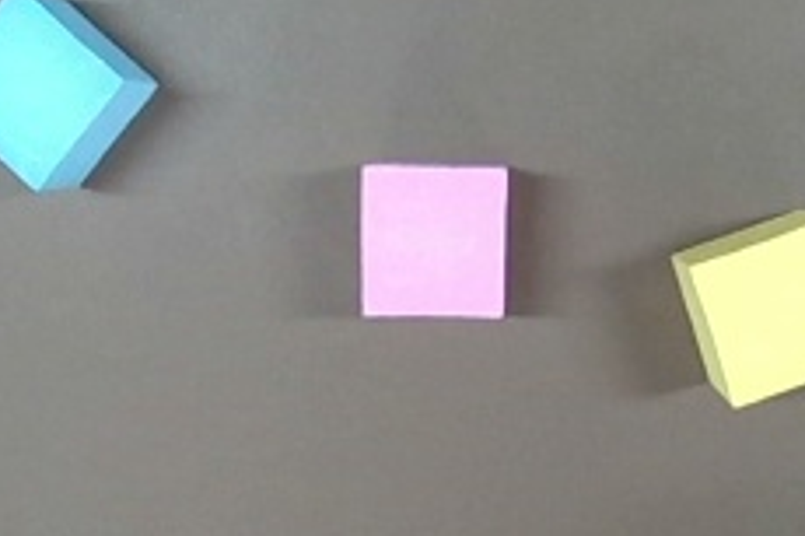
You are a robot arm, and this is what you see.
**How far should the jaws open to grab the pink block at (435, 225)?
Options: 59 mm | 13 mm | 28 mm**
59 mm

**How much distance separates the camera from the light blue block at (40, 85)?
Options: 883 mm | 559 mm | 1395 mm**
559 mm

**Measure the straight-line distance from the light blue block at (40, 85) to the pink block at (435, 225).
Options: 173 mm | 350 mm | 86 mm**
173 mm

